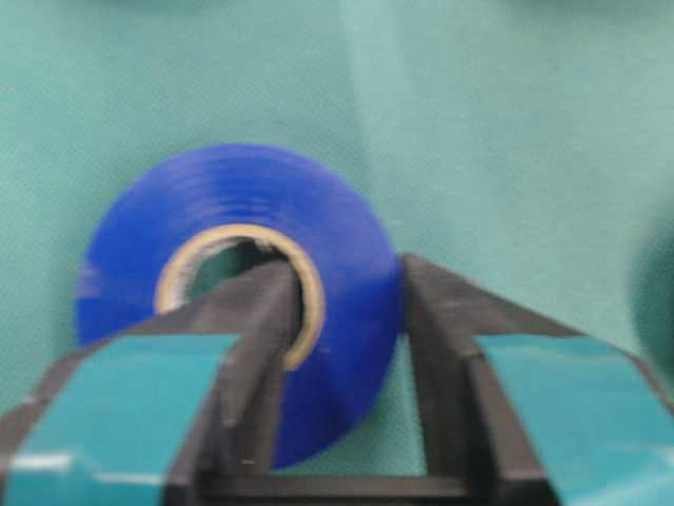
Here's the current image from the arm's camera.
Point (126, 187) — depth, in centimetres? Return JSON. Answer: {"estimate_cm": 16.4}
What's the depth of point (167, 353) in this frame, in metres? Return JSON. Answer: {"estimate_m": 0.105}
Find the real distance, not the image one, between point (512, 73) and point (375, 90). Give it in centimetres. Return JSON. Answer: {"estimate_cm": 3.5}
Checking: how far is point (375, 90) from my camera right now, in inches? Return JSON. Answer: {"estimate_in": 6.5}
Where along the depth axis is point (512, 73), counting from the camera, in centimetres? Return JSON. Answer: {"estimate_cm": 16.7}
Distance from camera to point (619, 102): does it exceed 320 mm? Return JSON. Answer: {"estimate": false}
